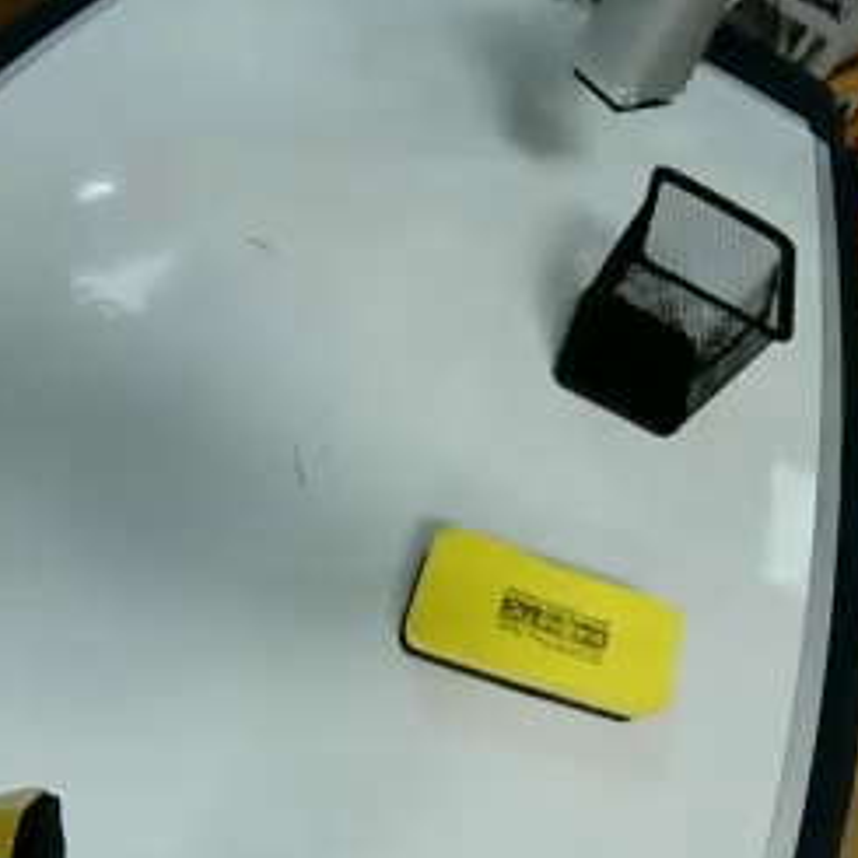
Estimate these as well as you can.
The span of the yellow eraser from edge to edge is 50 mm.
From the viewpoint of this photo, the yellow eraser is 281 mm away.
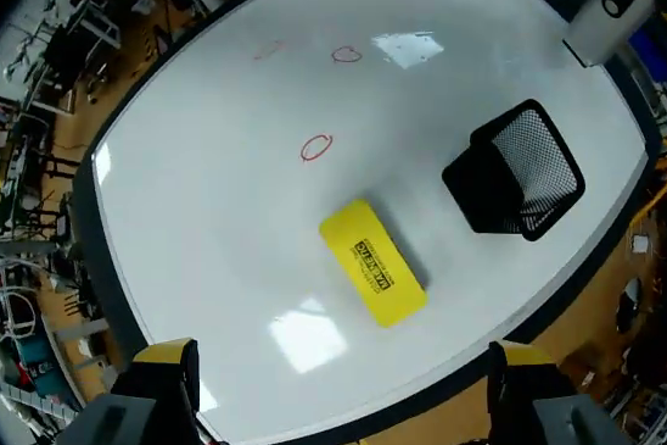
From the viewpoint of this photo, the yellow eraser is 217 mm away.
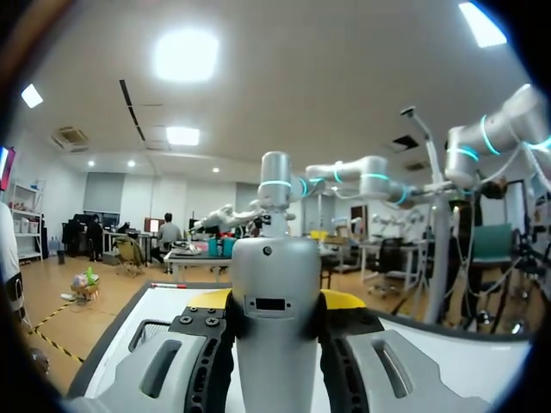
From the viewpoint of this photo, the grey cylinder at (274,189) is 560 mm away.
